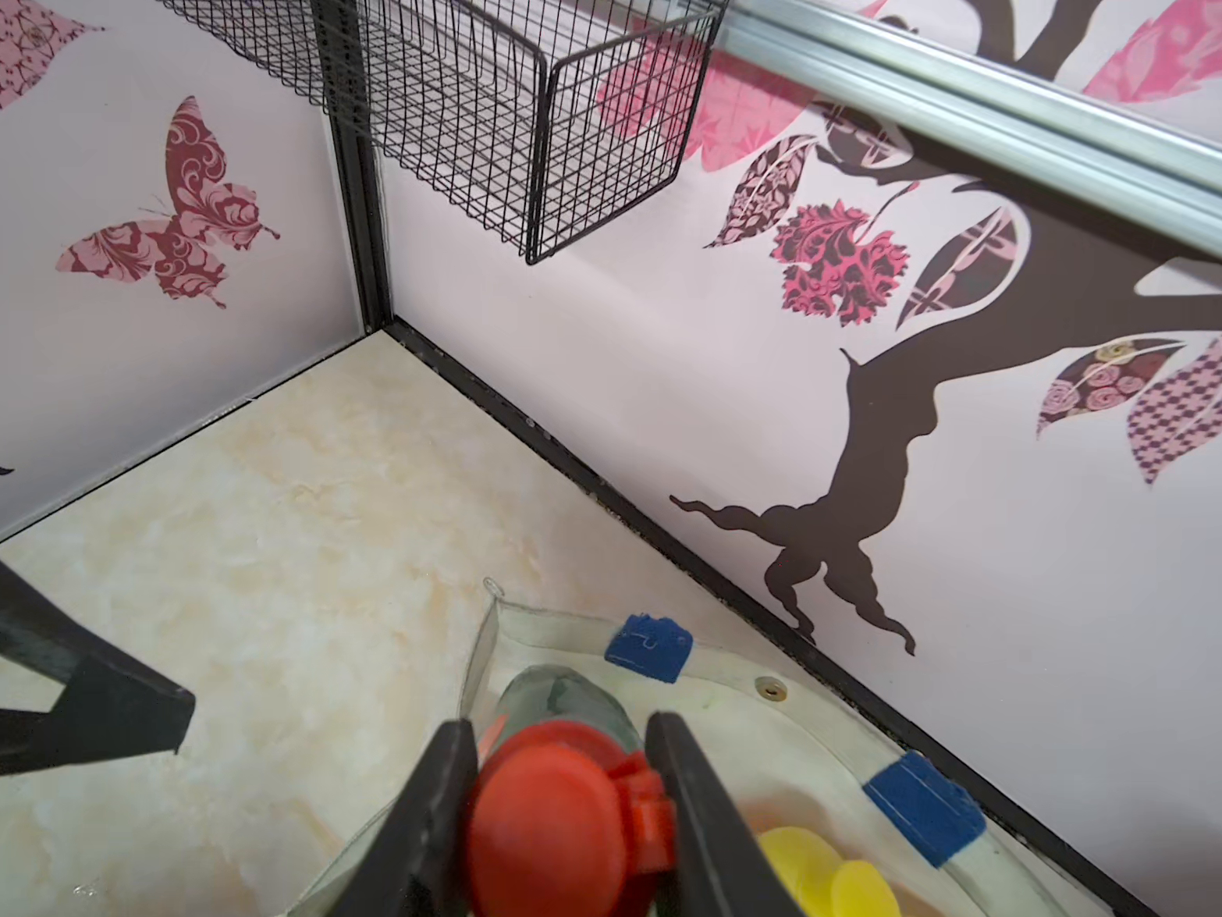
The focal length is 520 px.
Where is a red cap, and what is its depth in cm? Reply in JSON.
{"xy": [574, 811], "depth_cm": 7.0}
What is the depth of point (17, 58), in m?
0.355
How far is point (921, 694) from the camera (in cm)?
50.5
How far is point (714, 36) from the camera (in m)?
0.284
